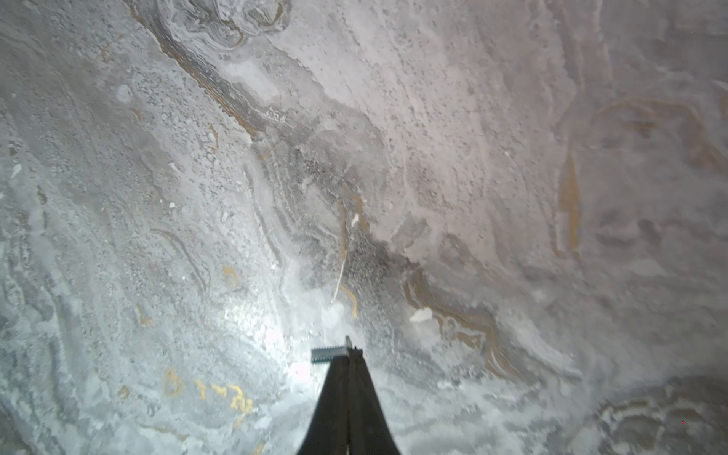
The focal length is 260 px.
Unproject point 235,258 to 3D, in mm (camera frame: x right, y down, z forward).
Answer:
(-77, 17, 148)

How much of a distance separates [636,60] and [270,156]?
20.1 cm

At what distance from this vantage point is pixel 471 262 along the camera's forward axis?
145 millimetres

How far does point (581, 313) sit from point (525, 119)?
0.101m

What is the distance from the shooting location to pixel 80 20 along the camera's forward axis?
0.147 m

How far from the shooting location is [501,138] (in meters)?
0.143

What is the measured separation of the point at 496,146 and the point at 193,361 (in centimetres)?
21.1

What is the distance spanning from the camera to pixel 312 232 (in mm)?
147

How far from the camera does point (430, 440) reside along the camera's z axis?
14.9cm

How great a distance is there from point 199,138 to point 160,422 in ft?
0.540

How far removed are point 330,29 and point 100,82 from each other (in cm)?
14.6

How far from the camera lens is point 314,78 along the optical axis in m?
0.144

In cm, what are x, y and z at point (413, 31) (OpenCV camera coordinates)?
(2.7, -10.2, 14.2)

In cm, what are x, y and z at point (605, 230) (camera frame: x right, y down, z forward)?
(12.7, 0.1, 14.3)

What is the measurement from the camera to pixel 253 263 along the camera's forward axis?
0.148 m

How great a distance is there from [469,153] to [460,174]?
11 millimetres

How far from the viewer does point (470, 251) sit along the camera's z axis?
0.476 ft

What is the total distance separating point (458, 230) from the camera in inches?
5.71
